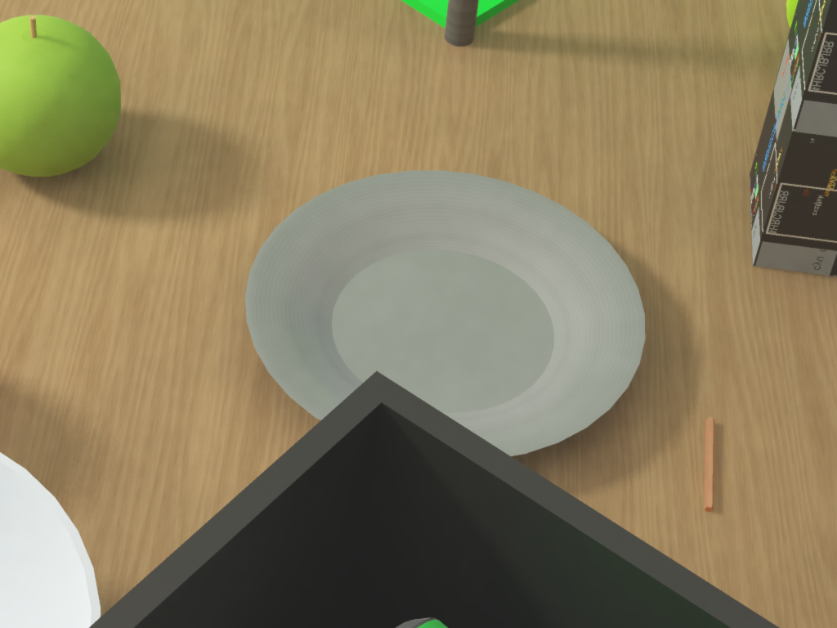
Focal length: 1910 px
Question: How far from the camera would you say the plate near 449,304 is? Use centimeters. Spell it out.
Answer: Eighty-two centimetres.

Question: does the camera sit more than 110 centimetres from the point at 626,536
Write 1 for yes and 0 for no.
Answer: 0

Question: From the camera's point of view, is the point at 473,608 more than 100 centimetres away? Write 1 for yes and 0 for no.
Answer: 0

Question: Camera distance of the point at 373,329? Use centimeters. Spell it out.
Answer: Eighty centimetres.

